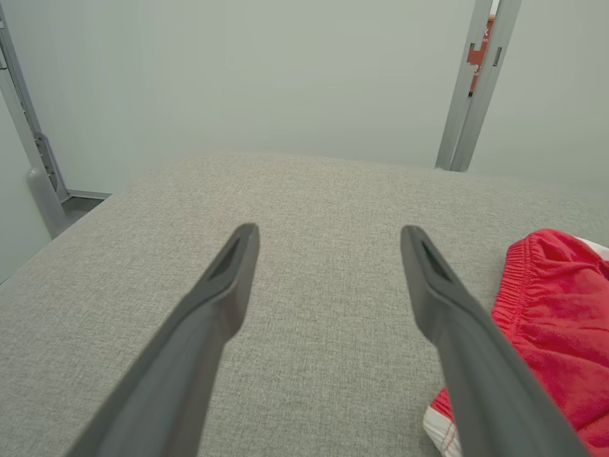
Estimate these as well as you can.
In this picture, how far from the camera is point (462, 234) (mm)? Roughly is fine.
Approximately 316mm.

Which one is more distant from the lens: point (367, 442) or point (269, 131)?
Point (269, 131) is more distant.

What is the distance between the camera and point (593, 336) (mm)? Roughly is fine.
187mm, roughly.

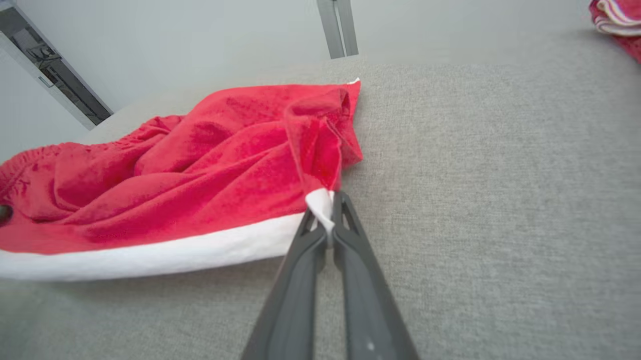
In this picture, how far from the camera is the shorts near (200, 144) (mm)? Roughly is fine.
Approximately 177mm.

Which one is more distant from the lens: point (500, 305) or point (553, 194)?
Point (553, 194) is more distant.

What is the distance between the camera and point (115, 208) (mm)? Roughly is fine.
155mm, roughly.

